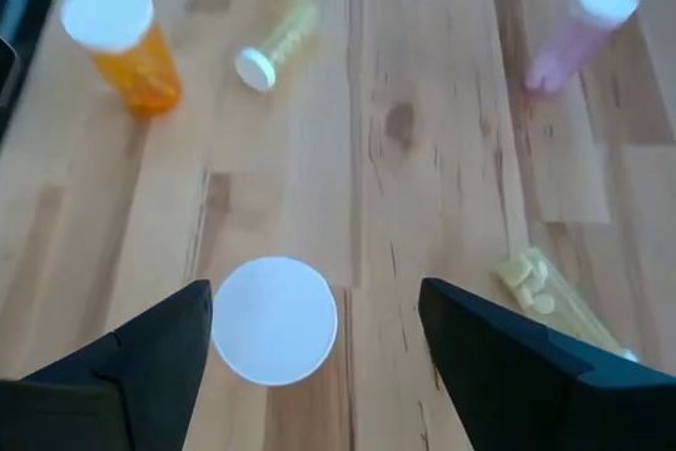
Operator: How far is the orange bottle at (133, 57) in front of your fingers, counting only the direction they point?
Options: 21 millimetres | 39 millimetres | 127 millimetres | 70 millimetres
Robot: 127 millimetres
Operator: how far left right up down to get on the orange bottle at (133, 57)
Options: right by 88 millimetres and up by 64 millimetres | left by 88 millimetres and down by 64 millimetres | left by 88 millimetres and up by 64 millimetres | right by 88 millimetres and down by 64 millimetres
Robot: left by 88 millimetres and up by 64 millimetres
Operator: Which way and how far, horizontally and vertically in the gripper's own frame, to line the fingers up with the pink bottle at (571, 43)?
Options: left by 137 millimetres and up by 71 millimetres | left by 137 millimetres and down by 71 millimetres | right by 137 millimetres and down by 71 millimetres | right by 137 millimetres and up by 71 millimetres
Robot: right by 137 millimetres and up by 71 millimetres
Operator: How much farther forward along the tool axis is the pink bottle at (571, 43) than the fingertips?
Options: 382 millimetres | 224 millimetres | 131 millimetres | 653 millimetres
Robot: 131 millimetres
